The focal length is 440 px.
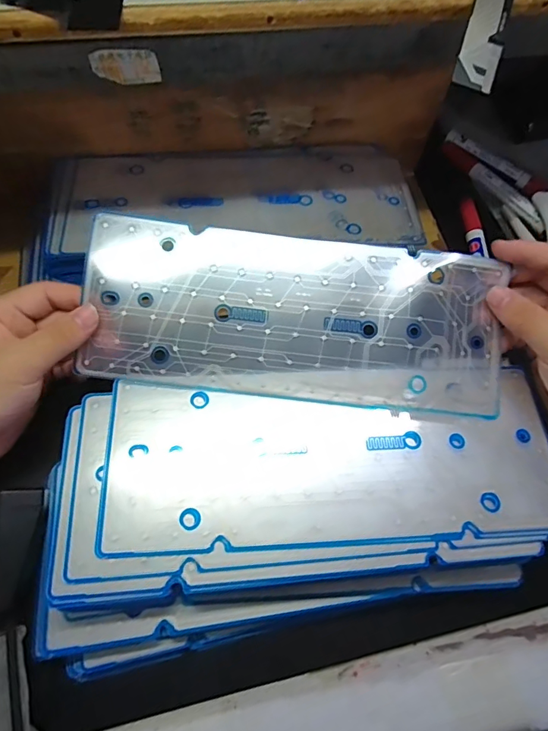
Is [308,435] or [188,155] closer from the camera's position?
[308,435]

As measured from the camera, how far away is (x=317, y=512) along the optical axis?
25.6cm

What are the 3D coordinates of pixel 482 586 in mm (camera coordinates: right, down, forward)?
(132, 140, 277)

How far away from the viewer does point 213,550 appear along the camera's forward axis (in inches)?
9.78

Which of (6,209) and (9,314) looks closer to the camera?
(9,314)

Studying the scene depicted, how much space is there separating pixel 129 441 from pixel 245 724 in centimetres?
18.0

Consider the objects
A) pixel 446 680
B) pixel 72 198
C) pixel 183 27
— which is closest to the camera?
pixel 183 27

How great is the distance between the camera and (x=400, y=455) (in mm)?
276

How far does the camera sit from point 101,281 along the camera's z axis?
11.34 inches

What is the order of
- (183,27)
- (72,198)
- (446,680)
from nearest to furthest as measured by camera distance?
1. (183,27)
2. (446,680)
3. (72,198)

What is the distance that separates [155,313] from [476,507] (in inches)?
9.27

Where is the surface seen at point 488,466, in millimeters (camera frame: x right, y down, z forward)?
(137, 65, 279)

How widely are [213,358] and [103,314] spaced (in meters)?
0.08

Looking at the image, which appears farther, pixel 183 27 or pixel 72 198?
pixel 72 198

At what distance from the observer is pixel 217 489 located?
0.855 ft

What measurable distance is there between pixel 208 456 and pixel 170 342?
0.258 ft

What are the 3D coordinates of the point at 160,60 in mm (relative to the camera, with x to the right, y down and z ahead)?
(-62, -166, 239)

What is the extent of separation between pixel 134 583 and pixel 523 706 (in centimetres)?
25.1

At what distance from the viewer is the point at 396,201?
1.213ft

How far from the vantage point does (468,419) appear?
290mm

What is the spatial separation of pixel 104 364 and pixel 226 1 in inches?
8.40

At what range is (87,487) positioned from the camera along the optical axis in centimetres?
25.8

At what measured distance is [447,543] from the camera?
25.6 cm
